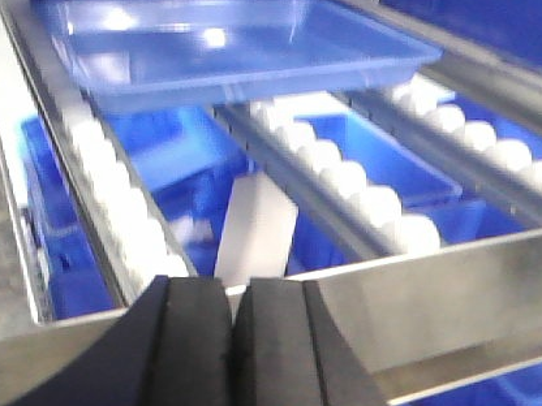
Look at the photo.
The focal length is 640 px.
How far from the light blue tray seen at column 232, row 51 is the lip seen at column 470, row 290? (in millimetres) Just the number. 344
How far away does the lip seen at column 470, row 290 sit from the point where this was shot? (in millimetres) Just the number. 341
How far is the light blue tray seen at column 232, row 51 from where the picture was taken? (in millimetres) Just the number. 595
